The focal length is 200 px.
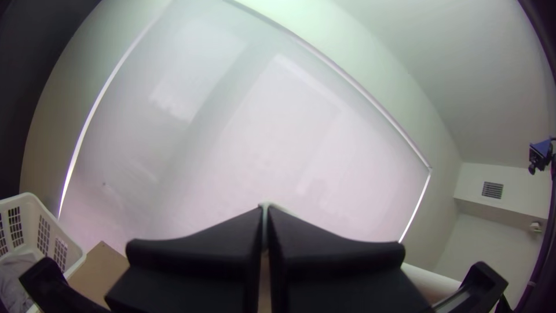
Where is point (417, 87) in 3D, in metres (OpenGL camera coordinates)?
(0.847, 0.402, -0.803)

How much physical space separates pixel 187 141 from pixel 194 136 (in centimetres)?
3.0

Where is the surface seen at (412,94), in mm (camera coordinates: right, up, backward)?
(778, 347, -795)

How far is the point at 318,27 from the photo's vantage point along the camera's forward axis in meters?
0.699

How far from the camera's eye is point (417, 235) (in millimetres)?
849

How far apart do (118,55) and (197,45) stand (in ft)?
1.204

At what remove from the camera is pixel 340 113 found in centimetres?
74.2

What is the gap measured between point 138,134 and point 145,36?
419 mm

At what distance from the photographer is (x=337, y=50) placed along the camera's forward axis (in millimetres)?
719

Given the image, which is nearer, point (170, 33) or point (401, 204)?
point (170, 33)

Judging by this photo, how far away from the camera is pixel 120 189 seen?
2.127 ft

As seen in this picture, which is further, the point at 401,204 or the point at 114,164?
the point at 401,204

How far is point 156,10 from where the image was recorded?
59.5 cm

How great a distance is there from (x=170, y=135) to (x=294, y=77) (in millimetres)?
507

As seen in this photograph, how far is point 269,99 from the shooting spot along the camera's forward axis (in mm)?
701

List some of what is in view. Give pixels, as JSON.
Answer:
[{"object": "white shirt", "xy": [431, 284]}]

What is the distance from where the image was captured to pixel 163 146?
2.171 feet
